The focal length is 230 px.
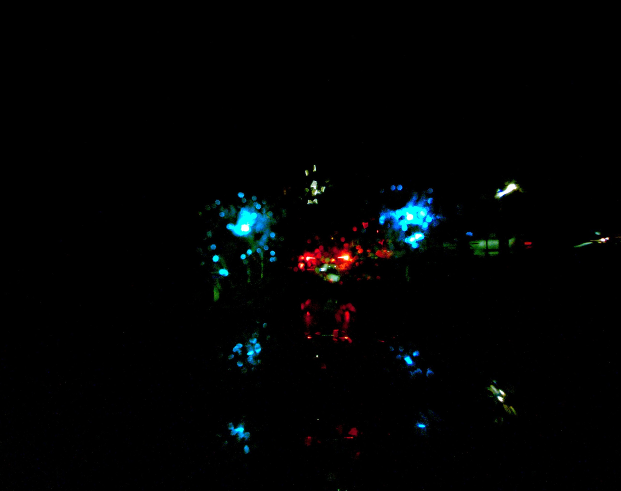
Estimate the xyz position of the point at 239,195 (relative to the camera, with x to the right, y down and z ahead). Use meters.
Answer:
(-6.15, -3.89, 18.88)

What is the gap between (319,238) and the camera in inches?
1214

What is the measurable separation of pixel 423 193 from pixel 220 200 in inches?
745

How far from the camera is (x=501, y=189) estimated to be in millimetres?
15376

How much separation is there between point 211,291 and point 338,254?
4445 mm

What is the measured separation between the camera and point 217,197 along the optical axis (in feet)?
71.3

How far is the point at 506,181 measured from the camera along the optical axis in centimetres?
1515

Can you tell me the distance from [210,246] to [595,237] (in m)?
51.9

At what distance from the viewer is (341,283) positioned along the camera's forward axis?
8741 millimetres

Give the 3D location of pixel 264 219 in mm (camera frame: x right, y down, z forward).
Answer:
(-6845, -3318, 31440)

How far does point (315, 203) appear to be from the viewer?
101 feet

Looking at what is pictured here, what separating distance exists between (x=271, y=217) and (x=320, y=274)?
948 inches

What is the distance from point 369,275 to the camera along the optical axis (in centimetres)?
1239

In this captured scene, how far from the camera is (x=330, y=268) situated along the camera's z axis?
27.4 feet

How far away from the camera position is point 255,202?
31.6 metres

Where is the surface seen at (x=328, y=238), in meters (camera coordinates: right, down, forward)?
(1.82, -0.72, 30.69)
